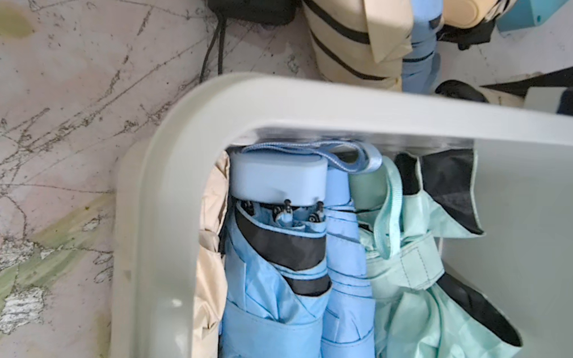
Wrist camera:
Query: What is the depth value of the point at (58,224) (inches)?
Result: 7.6 inches.
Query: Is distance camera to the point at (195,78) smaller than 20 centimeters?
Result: No.
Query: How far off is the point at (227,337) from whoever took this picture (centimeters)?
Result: 20.4 centimeters.
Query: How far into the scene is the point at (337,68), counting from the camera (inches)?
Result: 10.1 inches.
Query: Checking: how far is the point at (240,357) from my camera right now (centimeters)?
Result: 20.3 centimeters.
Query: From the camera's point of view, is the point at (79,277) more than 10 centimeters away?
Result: Yes.
